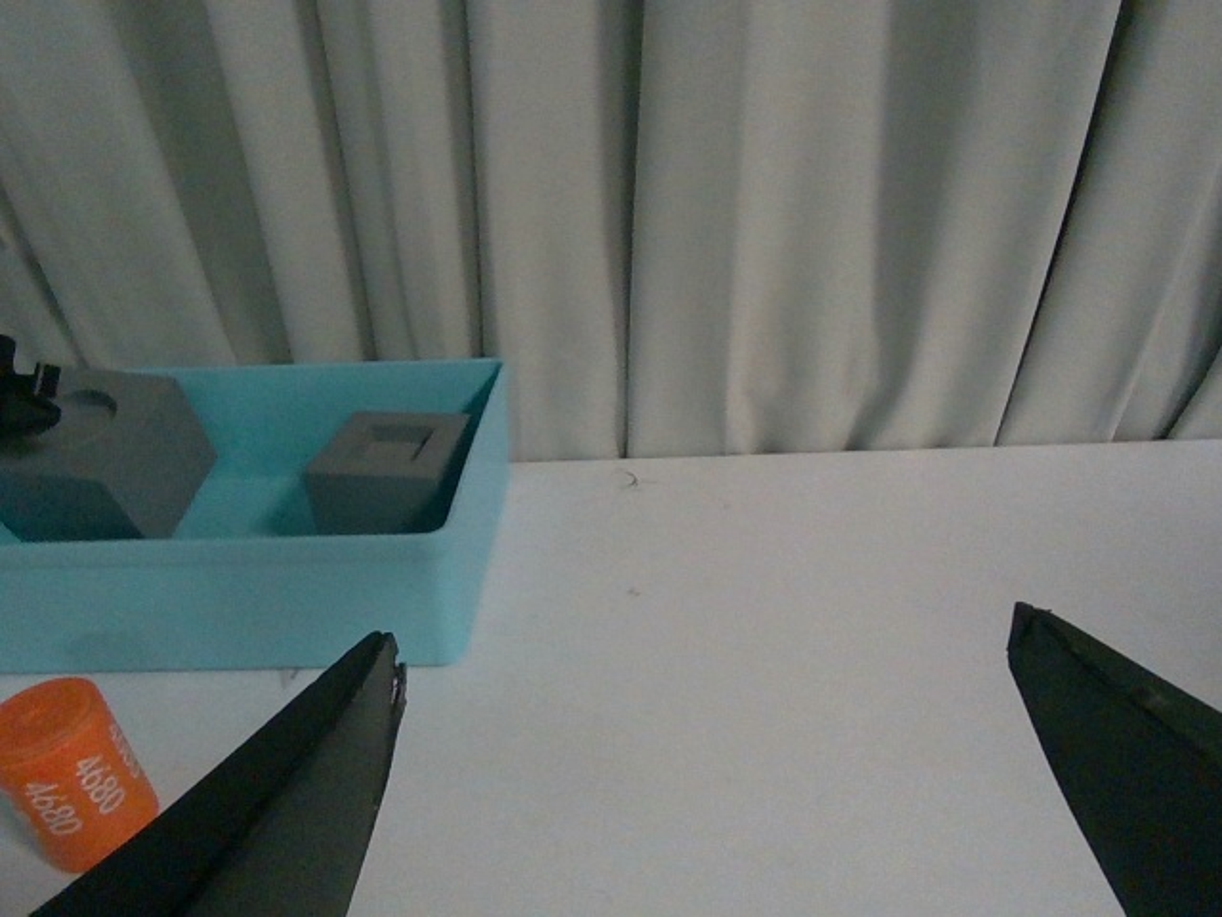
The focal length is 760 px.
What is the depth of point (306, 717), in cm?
8.0
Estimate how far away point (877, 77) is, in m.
0.502
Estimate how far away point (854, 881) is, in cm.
34.1
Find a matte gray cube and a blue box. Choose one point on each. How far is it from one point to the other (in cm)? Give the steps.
Matte gray cube: pixel (375, 482), depth ≈ 48.4 cm
Blue box: pixel (107, 602), depth ≈ 42.0 cm
Gap in the image plane ≈ 14.6 cm
Depth gap = 48.4 - 42.0 = 6.4 cm
Straight-line distance = √(gap in the image plane² + depth gap²) = √(14.6² + 6.4²) = 15.9 cm
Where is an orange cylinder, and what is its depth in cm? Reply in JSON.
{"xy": [73, 778], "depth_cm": 32.1}
